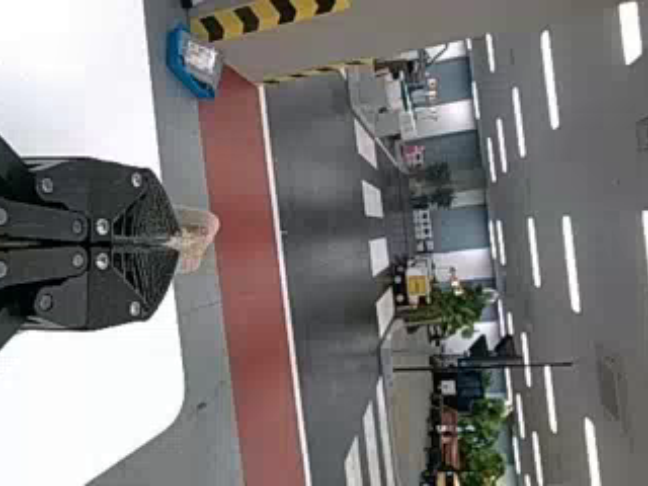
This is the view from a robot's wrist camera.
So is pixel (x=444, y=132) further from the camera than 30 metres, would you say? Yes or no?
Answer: no
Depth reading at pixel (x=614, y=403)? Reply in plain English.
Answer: Roughly 4.61 metres from the viewpoint.
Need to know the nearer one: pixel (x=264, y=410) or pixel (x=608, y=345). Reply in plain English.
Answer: Pixel (x=264, y=410), it seems.
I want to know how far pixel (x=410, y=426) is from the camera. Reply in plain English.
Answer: Estimated at 8.02 metres.
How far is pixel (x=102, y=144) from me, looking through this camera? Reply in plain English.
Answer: Roughly 0.42 metres.
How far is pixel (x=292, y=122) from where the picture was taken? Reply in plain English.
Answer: About 3.72 metres.
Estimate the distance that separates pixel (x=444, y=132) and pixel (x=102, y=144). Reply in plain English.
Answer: ~12.83 metres
